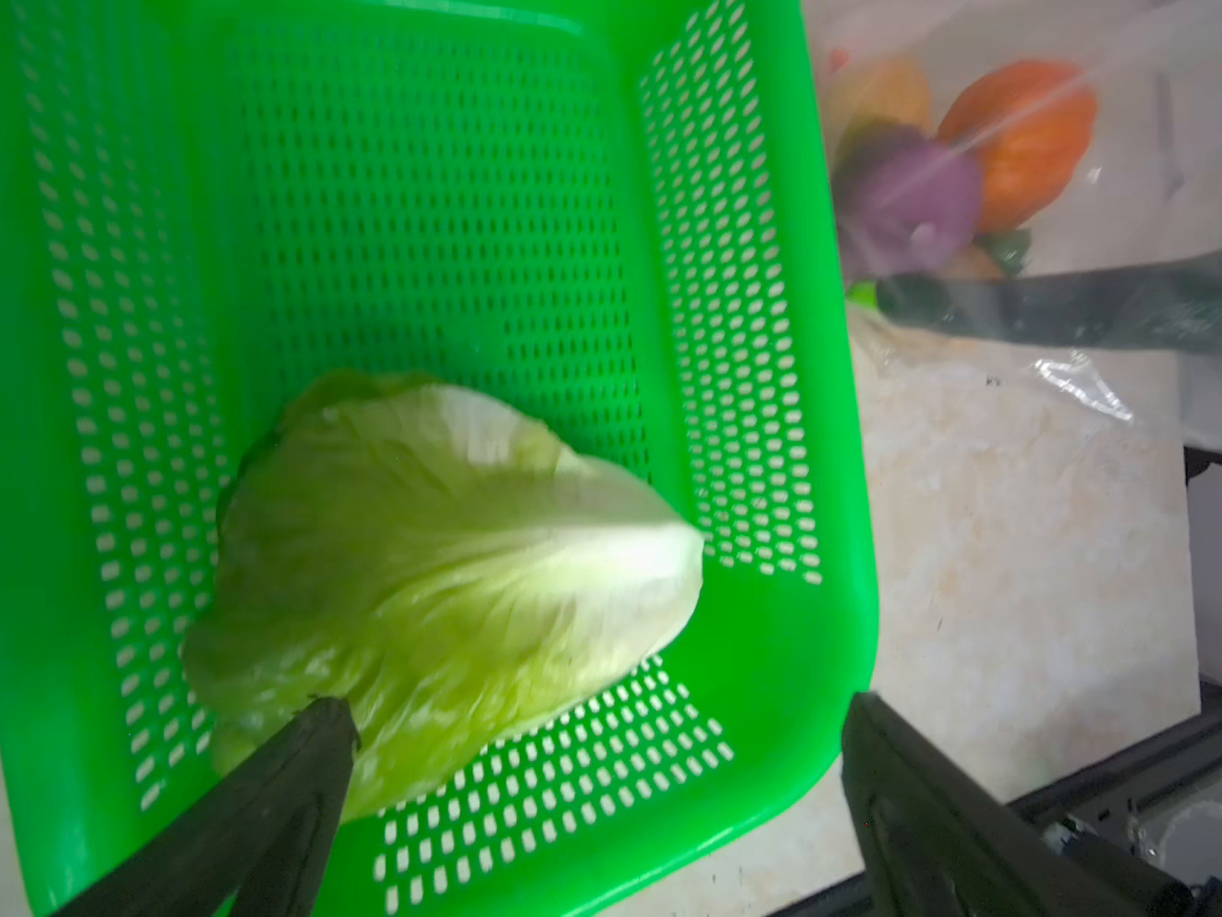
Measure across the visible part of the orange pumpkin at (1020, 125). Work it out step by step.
Actual span ≈ 6.8 cm
Edges: (997, 70), (1052, 201)
Span in pixels = √((1052 - 997)² + (201 - 70)²) = 142 px
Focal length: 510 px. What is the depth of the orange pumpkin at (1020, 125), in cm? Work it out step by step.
Depth = focal length × actual span / span in pixels = 510 × 6.8 / 142 = 24.4 cm
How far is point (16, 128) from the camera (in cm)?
13.7
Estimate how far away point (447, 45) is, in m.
0.251
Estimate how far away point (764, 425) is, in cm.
22.7
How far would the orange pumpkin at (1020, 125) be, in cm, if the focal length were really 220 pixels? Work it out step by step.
Depth = focal length × actual span / span in pixels = 220 × 6.8 / 142 = 10.5 cm
